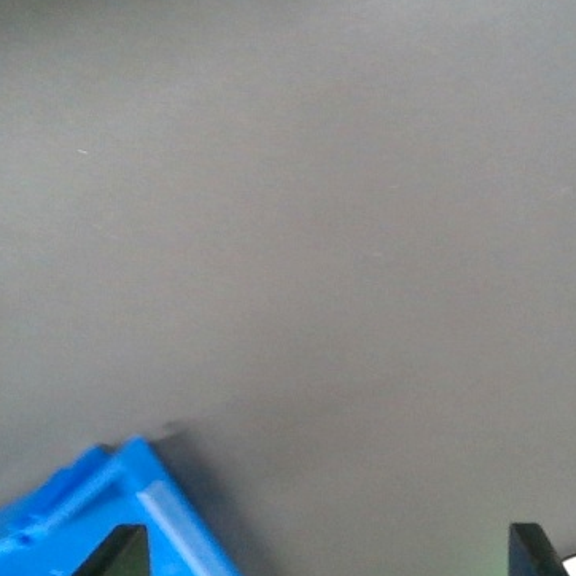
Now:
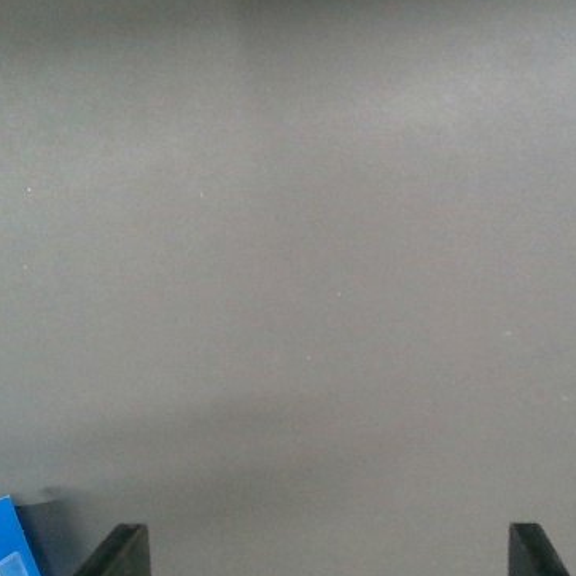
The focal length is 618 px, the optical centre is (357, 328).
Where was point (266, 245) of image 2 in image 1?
[316, 154]
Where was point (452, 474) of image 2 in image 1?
[533, 336]
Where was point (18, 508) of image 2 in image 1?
[150, 444]
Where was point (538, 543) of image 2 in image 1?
on the gripper
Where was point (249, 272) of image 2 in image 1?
[305, 184]
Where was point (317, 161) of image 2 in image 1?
[348, 58]
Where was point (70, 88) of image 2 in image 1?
[95, 41]
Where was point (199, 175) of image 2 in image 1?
[237, 99]
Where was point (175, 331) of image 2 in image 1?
[249, 256]
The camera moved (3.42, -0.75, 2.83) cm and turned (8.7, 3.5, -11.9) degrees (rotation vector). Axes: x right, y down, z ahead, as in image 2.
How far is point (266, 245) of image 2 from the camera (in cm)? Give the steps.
In image 1: (316, 154)
Lens distortion: small
With the camera's turn undone = (316, 154) rotated by (-8.7, -3.5, 11.9) degrees = (306, 242)
Shift in x = 306 - 266 = 40 px
Pixels from centre = 306 - 357 = -51 px
Depth = (focal length * move right - pixels from centre * move ahead) / shift = (618 * 3.42 - (-51) * 2.83) / 40 = (2113.56 - (-144.33)) / 40 = 2257.89 / 40 = 56.4 cm
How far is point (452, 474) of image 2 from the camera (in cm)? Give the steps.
In image 1: (533, 336)
Lens distortion: small
With the camera's turn undone = (533, 336) rotated by (-8.7, -3.5, 11.9) degrees = (481, 462)
Shift in x = 481 - 452 = 29 px
Pixels from centre = 481 - 357 = 124 px
Depth = (focal length * move right - pixels from centre * move ahead) / shift = (618 * 3.42 - 124 * 2.83) / 29 = (2113.56 - 350.92) / 29 = 1762.64 / 29 = 60.8 cm
